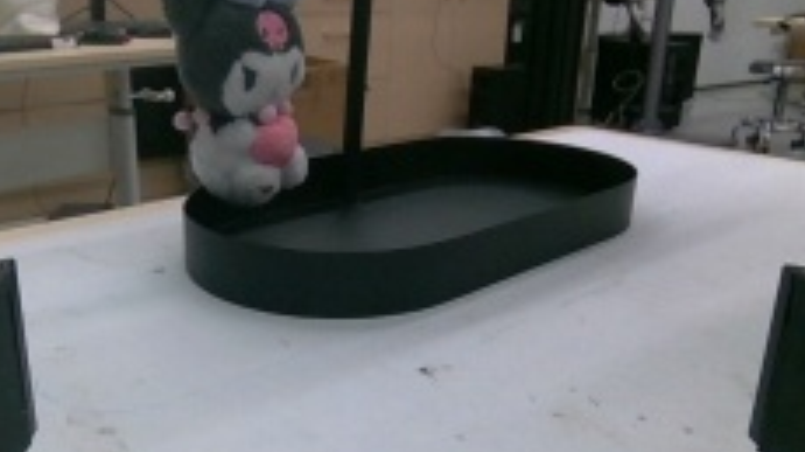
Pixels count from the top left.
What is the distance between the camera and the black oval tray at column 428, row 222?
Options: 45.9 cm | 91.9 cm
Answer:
45.9 cm
